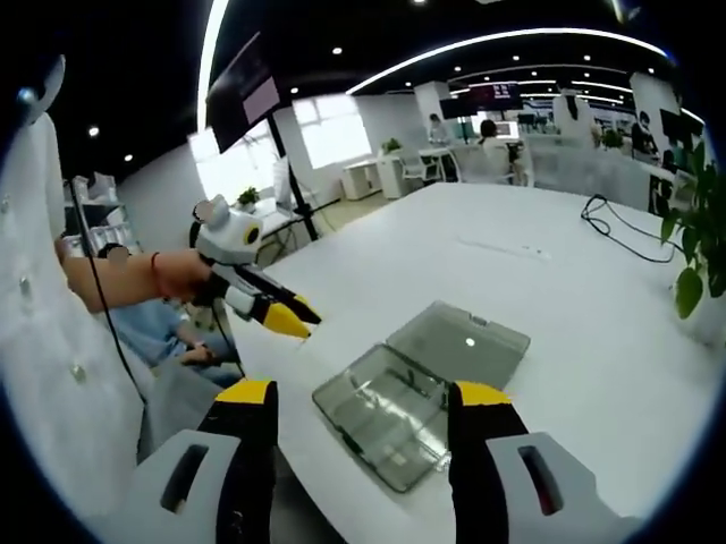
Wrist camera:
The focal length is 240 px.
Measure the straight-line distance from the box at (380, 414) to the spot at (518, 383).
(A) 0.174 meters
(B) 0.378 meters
A
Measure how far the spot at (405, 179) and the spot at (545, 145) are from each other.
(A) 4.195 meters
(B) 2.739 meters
B
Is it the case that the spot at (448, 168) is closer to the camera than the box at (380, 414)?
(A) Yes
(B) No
B
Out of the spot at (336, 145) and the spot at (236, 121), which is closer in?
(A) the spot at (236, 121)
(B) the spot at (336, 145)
A
